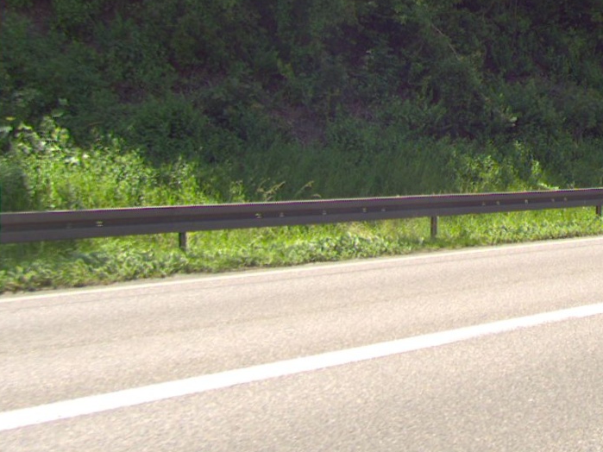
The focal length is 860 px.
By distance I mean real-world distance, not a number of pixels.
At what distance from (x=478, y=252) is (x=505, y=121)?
8621 millimetres

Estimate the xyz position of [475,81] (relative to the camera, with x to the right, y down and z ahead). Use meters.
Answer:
(4.13, -3.26, 19.58)

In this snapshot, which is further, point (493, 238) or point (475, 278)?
point (493, 238)

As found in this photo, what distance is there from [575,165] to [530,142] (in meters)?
1.43

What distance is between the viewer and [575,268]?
9994mm

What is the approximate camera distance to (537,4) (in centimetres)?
2791

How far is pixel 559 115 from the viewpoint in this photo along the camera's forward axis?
21093 mm

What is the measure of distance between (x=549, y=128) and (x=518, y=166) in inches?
103

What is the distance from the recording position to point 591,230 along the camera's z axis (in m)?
13.8

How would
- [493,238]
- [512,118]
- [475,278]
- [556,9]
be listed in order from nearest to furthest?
[475,278]
[493,238]
[512,118]
[556,9]

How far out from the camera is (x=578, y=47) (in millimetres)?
27639

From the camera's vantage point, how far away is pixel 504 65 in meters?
24.4

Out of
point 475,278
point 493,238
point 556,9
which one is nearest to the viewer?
point 475,278

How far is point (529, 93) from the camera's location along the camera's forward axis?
68.1 ft

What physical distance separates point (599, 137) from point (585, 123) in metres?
1.04

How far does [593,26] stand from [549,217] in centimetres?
1727

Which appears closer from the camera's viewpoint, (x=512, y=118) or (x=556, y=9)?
(x=512, y=118)

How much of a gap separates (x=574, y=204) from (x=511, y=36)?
14.1 metres

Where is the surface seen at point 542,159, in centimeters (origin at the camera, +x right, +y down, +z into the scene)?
(562, -147, 1931)

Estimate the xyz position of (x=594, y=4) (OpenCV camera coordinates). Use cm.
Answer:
(1000, -721, 2759)

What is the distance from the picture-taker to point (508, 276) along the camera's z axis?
9387 mm

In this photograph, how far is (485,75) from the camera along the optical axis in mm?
23477

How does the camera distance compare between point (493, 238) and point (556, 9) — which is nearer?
point (493, 238)
